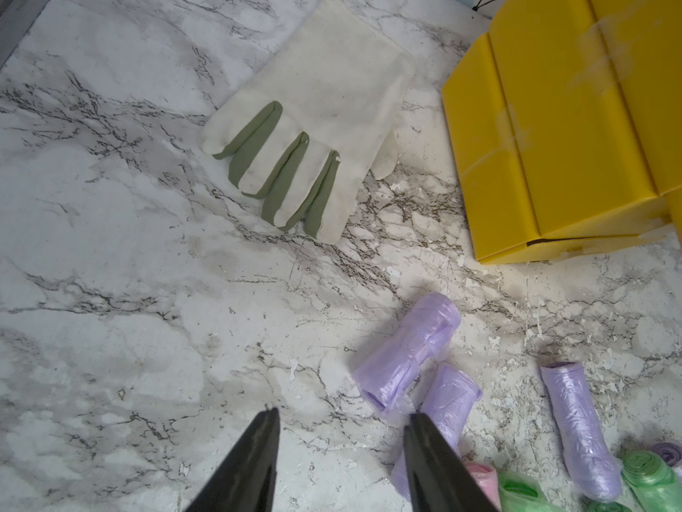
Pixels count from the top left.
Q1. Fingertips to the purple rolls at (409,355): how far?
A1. About 5.5 inches.

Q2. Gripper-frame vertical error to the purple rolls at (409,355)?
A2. 2.9 inches down.

